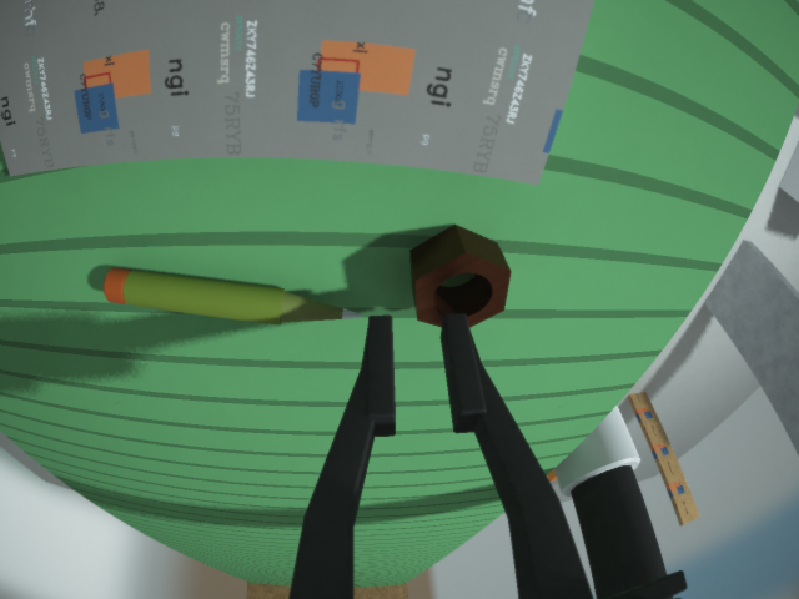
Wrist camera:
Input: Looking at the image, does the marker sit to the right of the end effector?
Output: No
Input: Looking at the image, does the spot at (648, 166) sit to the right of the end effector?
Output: Yes
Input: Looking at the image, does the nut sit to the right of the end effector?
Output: Yes
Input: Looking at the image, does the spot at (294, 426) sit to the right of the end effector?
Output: No
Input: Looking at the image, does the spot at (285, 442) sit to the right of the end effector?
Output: No
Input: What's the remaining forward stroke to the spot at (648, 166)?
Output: 1.0 in
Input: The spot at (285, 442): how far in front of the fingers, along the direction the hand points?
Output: 0.7 in
